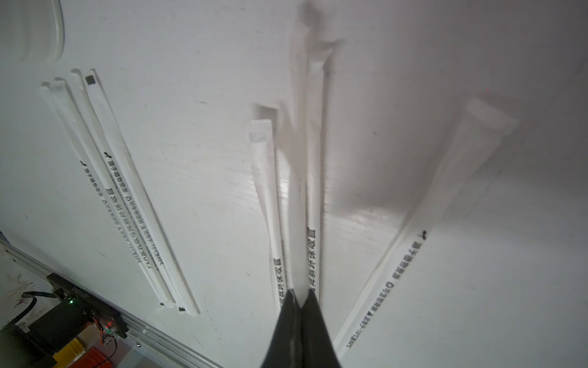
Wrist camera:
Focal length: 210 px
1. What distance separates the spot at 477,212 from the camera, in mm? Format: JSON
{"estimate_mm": 89}
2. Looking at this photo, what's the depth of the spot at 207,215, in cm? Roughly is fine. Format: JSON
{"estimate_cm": 16}
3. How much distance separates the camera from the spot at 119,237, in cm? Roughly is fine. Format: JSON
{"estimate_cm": 23}
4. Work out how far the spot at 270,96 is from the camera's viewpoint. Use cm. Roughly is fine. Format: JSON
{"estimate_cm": 10}
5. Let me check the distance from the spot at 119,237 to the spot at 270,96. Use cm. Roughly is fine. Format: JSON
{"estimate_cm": 25}
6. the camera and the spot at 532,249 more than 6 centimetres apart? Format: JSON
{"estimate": true}
